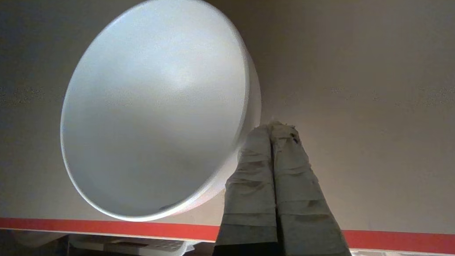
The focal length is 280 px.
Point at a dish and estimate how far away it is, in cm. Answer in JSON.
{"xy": [153, 107], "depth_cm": 18.8}
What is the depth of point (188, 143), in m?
0.180
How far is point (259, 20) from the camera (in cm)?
19.9
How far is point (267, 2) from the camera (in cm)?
19.9
